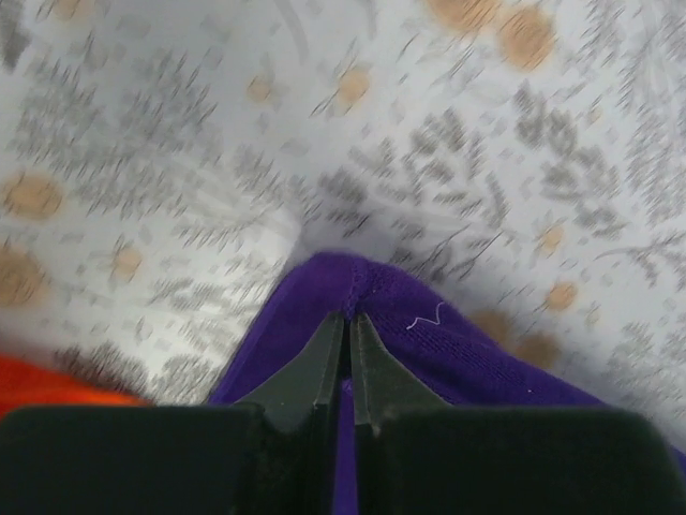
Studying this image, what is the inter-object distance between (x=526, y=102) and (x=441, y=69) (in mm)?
49

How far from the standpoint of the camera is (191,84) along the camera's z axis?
19.6 centimetres

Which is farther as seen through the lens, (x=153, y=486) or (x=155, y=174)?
(x=155, y=174)

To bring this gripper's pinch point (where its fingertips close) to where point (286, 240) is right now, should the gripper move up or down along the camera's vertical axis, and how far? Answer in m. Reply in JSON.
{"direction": "up", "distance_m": 0.029}

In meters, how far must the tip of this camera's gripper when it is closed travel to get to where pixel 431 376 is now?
0.051

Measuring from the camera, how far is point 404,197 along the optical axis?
0.230 metres

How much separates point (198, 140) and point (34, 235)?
8.2 cm

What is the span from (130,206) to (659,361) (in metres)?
0.333

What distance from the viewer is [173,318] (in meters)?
0.224

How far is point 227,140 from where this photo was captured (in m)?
0.206

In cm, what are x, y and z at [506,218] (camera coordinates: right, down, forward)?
(8.8, -2.1, 24.5)

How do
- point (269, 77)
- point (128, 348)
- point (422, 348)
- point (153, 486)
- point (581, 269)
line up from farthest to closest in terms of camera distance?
1. point (581, 269)
2. point (128, 348)
3. point (269, 77)
4. point (422, 348)
5. point (153, 486)

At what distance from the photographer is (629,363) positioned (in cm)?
29.4

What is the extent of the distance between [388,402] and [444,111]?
0.177 m

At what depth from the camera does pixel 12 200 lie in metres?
0.195

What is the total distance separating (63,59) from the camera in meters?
0.185

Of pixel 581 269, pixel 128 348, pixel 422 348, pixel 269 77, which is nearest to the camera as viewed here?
pixel 422 348

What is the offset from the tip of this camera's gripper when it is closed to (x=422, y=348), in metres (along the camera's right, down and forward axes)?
(0.029, 0.013, 0.023)

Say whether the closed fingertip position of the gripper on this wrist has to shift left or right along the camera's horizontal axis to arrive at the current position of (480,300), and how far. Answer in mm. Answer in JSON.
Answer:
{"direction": "right", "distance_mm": 76}

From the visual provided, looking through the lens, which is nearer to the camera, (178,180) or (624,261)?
(178,180)

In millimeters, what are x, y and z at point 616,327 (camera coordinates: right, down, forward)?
(172, 44, 283)

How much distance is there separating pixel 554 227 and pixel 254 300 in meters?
0.168

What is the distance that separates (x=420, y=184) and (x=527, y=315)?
4.16 inches

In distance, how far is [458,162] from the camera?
0.756ft

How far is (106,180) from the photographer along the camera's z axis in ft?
0.658

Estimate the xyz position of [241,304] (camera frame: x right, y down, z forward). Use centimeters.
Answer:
(-5.0, 2.3, 22.9)

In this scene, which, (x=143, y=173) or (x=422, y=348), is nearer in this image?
(x=422, y=348)
